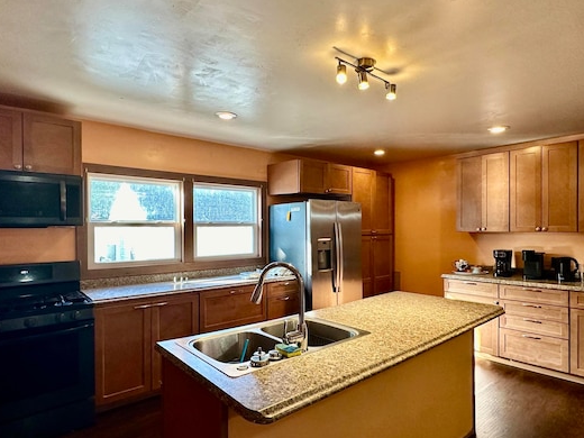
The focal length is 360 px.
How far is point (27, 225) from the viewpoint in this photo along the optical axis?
2.73 m

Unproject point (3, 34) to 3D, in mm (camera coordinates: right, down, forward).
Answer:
(-1402, -899, 1839)

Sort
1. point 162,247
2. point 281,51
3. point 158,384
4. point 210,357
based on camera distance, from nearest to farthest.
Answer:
1. point 210,357
2. point 281,51
3. point 158,384
4. point 162,247

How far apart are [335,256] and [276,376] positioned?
2895 millimetres

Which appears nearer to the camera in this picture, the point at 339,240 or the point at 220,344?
the point at 220,344

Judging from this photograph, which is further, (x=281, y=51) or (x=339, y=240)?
(x=339, y=240)

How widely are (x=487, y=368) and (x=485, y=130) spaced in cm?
239

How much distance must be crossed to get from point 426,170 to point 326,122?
7.54 feet

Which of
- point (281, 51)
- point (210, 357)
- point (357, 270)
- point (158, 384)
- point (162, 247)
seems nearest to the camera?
point (210, 357)

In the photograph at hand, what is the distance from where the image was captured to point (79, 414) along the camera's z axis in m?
2.59

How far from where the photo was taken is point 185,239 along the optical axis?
382 cm

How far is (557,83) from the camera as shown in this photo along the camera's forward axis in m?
2.30

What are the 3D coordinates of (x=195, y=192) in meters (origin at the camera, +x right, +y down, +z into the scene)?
(-1.04, -0.28, 3.97)

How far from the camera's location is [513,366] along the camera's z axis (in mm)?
3524

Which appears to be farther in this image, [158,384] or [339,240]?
[339,240]

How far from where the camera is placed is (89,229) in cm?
330

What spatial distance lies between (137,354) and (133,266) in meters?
0.90

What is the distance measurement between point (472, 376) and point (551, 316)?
1.53 metres

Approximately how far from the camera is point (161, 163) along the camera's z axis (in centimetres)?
370

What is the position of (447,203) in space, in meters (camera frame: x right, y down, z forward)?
(2.11, -0.20, 4.75)

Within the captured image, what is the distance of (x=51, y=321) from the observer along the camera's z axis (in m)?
2.48

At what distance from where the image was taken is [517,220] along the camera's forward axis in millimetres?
3813

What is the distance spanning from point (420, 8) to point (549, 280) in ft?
10.6
